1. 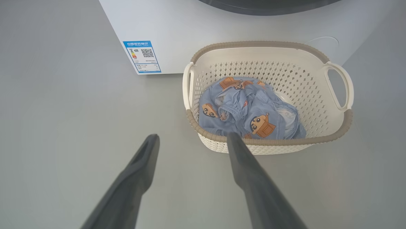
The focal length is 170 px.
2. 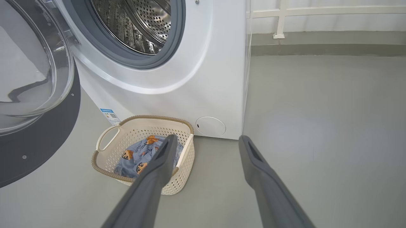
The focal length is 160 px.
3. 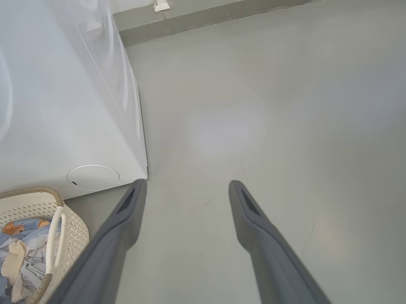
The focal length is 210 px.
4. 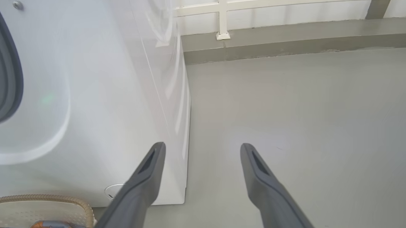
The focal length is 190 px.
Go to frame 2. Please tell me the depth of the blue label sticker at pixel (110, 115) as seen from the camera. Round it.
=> 65 cm
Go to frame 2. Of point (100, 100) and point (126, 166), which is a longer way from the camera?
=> Point (100, 100)
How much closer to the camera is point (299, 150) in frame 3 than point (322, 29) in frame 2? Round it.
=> 51 cm
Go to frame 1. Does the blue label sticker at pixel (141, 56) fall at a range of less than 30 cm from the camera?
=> No
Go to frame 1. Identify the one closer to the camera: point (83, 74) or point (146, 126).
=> Point (146, 126)
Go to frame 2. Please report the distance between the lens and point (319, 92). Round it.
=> 69 cm
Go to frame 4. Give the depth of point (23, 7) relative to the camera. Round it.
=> 17 cm
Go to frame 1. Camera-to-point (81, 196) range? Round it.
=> 36 cm
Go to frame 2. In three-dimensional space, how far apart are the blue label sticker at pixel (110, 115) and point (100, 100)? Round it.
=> 8 cm
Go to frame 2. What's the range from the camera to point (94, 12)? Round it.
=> 41 cm
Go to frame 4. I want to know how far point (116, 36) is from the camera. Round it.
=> 17 cm
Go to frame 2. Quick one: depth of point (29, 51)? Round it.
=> 34 cm
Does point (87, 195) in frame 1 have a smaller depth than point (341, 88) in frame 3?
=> Yes
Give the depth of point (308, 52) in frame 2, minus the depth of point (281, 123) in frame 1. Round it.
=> 61 cm
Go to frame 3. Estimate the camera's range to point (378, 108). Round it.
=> 57 cm
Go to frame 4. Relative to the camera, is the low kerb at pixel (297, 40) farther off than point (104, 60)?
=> Yes
